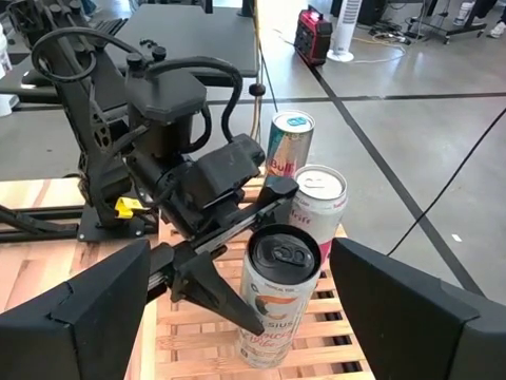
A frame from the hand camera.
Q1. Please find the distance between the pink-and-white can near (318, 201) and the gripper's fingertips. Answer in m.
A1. 0.254 m

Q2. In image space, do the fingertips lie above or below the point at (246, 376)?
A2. above

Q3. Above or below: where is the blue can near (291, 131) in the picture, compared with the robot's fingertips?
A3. above

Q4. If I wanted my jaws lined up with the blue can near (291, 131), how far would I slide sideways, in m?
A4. right by 0.085 m

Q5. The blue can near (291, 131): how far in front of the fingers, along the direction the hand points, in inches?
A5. 12.5 in

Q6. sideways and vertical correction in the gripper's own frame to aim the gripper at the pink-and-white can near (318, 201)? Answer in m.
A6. right by 0.096 m, then down by 0.075 m

